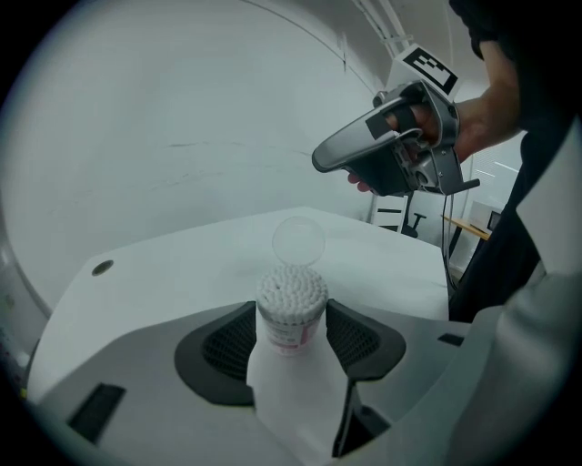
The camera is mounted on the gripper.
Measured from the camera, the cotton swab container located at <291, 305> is 7.9 cm away.
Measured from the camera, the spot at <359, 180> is 15.5 cm away.
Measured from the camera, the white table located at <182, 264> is 23.9 cm away.
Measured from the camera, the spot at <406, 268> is 26.3 cm away.
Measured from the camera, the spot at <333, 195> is 114.6 cm away.
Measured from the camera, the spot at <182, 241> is 32.1 cm away.
